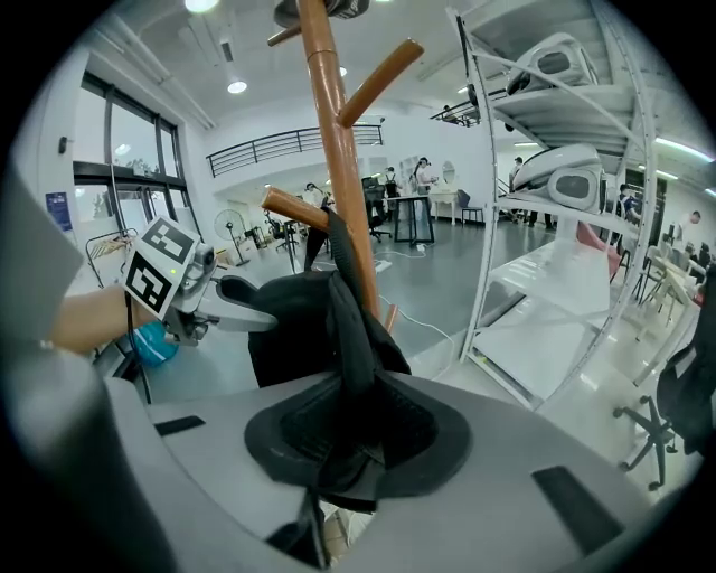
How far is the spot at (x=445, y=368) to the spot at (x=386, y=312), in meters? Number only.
0.580
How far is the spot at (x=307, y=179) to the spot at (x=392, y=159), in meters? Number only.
2.825
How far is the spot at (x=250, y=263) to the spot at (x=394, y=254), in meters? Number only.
3.516
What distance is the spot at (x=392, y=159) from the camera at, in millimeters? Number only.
4641
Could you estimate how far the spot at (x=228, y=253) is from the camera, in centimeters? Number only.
374.3
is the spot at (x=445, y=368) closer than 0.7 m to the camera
no
